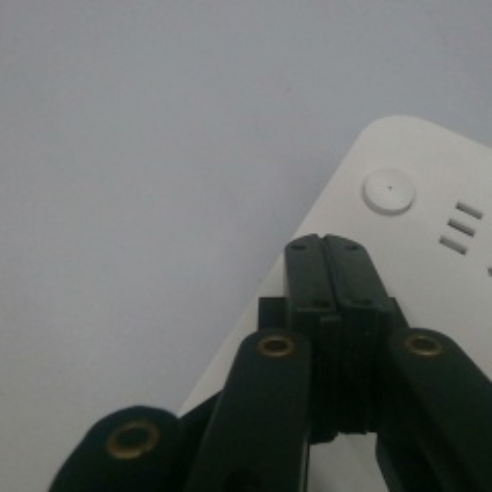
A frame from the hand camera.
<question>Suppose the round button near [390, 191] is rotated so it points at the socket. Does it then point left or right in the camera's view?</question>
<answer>right</answer>
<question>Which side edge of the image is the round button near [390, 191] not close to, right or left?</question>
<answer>left</answer>
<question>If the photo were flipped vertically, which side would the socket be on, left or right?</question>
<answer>right</answer>
